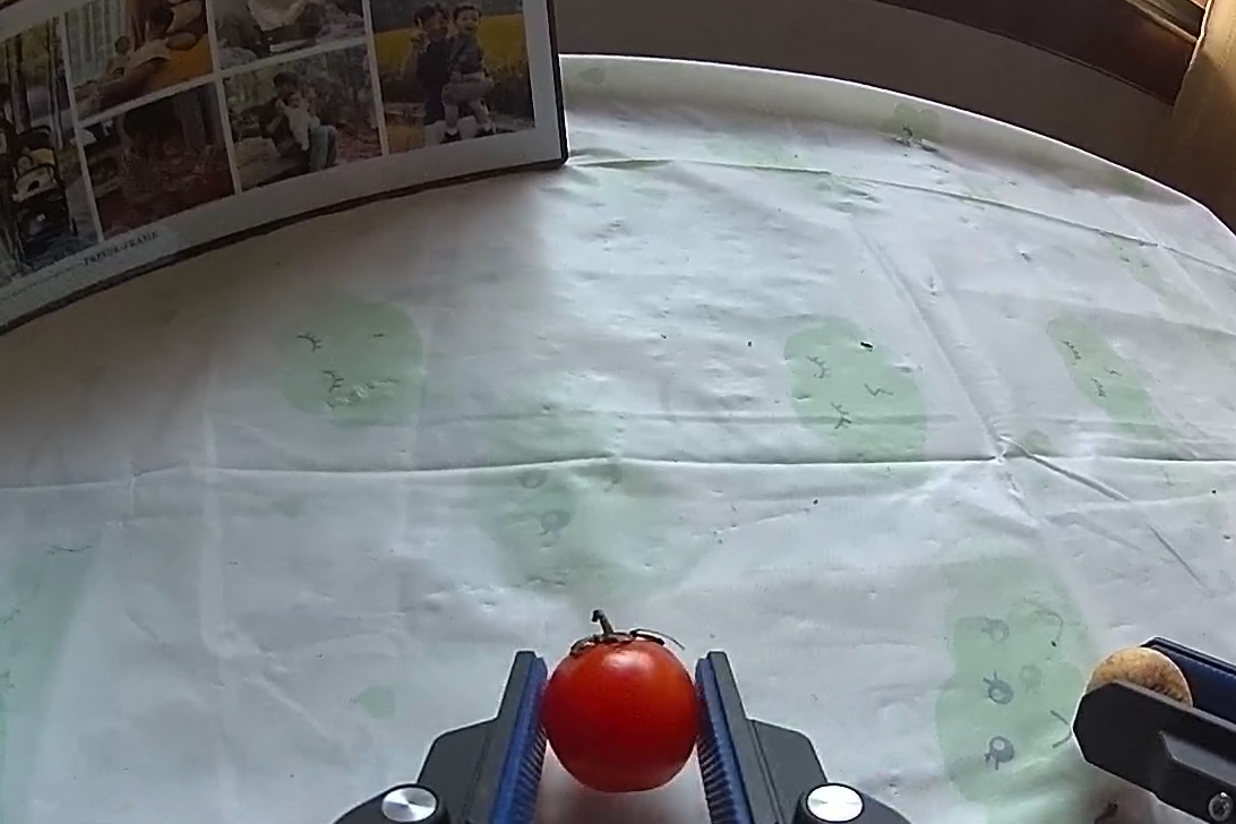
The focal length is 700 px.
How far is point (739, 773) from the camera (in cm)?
8.7
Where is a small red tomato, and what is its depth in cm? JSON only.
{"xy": [619, 711], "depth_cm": 10.8}
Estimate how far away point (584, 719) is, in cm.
10.8
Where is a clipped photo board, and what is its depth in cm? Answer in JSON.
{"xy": [191, 93], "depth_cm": 20.6}
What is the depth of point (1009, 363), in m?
0.22
